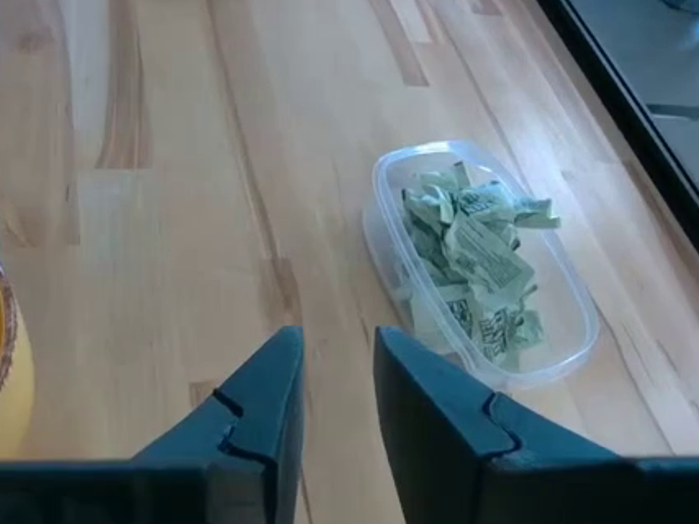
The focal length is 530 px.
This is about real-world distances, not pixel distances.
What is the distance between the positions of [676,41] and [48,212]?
329.7 centimetres

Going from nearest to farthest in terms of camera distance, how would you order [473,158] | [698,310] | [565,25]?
[473,158] → [698,310] → [565,25]

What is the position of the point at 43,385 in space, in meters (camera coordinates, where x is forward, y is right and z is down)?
(0.223, -0.136, 0.055)

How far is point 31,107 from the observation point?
289 mm

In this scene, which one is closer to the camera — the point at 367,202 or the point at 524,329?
the point at 524,329

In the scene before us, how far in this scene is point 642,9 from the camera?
2.895 meters

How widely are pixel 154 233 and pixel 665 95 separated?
2774 millimetres

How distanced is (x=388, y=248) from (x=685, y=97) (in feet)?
9.099

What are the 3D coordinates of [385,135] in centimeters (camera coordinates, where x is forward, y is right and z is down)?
(38.3, 2.5, -9.0)

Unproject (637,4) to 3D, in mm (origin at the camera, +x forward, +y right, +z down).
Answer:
(2898, 1485, -1337)

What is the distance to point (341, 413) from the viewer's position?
10.60 inches

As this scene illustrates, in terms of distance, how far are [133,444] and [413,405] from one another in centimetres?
18.6

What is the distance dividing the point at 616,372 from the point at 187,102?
321mm

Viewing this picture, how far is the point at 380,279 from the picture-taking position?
31.9 cm

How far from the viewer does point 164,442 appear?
0.060m

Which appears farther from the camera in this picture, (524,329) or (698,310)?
(698,310)

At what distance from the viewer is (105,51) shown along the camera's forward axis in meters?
0.329

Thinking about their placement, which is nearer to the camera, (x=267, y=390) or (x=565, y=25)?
(x=267, y=390)

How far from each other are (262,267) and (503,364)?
141mm

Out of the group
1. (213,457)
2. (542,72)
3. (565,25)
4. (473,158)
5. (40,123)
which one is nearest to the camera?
(213,457)

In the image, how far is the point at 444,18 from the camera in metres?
0.489

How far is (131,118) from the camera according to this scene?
0.311 metres

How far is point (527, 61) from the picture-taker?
500 mm
